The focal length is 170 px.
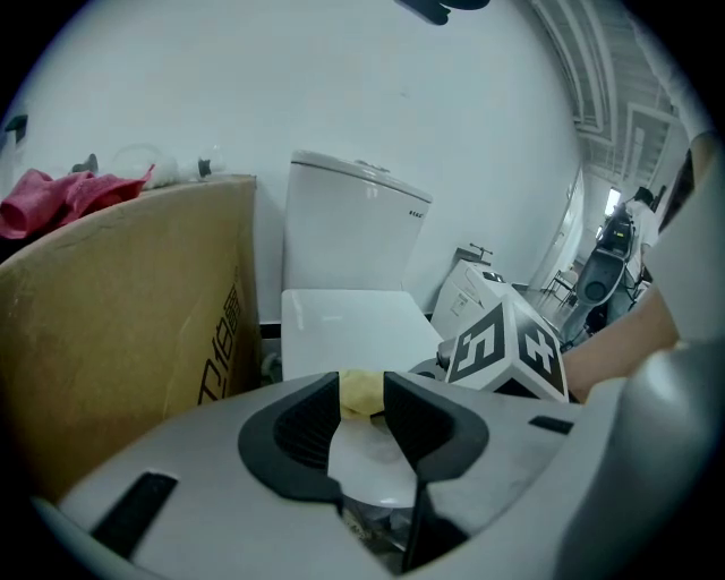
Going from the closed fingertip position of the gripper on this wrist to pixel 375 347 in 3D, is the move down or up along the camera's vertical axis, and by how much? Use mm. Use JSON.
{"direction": "down", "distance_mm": 60}

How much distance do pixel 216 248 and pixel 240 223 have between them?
0.497 ft

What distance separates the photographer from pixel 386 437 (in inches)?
7.76

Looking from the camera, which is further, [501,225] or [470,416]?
[501,225]

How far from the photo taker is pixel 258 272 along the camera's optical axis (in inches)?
22.49

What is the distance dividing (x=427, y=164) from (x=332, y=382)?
0.78 m

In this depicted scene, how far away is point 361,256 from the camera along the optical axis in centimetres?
44.2

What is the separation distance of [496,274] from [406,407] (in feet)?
3.57

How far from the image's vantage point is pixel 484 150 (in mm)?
593

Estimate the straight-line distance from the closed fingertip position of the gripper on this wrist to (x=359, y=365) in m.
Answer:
0.19

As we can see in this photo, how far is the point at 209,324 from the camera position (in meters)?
0.19

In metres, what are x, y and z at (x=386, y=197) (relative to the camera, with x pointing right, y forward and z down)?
(0.058, 0.373, -0.217)

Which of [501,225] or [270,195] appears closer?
[270,195]

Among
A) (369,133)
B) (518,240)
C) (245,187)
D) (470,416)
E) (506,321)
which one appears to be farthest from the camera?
(518,240)

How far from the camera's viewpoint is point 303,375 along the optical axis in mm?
241

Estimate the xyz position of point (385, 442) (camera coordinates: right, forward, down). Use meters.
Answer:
(0.033, 0.192, 0.214)

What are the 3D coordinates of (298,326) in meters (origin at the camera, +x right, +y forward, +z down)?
(-0.121, 0.309, 0.070)

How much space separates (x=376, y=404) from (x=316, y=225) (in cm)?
35.0

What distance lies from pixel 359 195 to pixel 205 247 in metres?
0.31

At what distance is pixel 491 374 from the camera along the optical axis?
2.92 inches

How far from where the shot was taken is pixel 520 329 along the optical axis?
3.38 inches

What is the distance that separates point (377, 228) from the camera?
0.41 metres

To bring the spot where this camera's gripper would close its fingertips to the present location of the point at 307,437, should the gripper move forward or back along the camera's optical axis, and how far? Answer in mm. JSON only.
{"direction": "back", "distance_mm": 38}

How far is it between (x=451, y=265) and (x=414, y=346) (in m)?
0.78

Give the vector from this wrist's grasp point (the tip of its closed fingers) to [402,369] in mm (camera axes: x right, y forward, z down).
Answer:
(68, 192, 98)

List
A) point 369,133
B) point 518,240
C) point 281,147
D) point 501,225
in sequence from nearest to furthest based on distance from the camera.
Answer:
point 281,147 → point 369,133 → point 501,225 → point 518,240

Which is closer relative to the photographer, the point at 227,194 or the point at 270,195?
the point at 227,194
